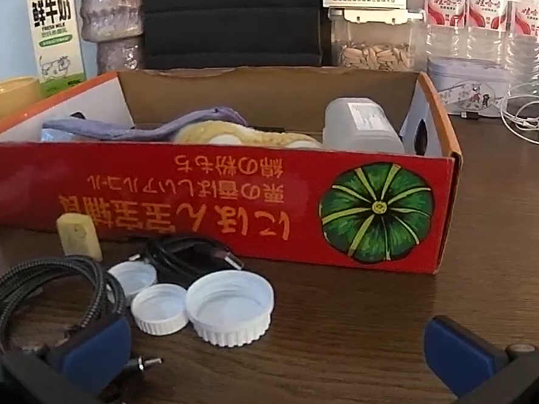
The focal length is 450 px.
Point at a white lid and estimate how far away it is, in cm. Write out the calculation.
Location: (228, 304)
Edge pixels: (186, 308), (272, 308)
Span in the image = 272 - 186 = 86 px
True span ≈ 4.1 cm
Depth = focal length × true span / span in the image = 450 × 4.1 / 86 = 21.5 cm
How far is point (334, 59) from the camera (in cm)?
57.1
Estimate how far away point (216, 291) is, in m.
0.21
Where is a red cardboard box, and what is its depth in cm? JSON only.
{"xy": [299, 205], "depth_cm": 23.8}
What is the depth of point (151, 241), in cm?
24.6
